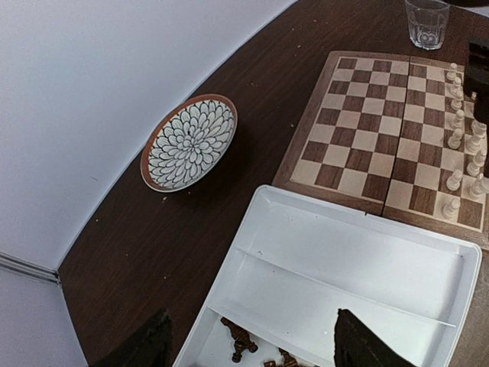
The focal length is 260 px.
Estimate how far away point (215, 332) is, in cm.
29.2
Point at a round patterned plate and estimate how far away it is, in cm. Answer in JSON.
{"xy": [192, 138], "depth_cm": 46.6}
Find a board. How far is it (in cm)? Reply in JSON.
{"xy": [369, 151], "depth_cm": 29.3}
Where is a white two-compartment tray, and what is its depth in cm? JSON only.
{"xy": [306, 258], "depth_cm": 29.2}
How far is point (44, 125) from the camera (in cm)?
39.2
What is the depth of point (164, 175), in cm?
44.5
